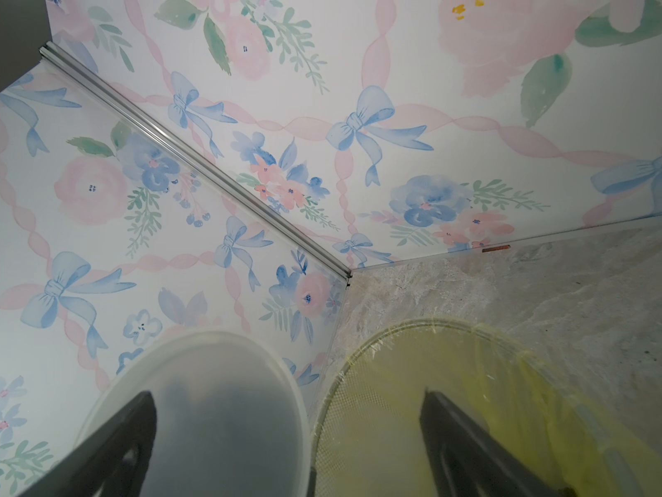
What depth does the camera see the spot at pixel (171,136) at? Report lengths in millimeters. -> Approx. 658 millimeters.
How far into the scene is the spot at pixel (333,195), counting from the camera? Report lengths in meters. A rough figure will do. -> Approx. 0.68 meters.
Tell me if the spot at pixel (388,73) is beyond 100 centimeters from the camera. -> No.
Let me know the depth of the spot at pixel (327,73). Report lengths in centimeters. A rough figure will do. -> Approx. 45 centimeters.
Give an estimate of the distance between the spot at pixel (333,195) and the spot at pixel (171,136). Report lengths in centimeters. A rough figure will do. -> Approx. 43 centimeters.
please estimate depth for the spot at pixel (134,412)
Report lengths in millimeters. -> Approx. 75 millimeters.
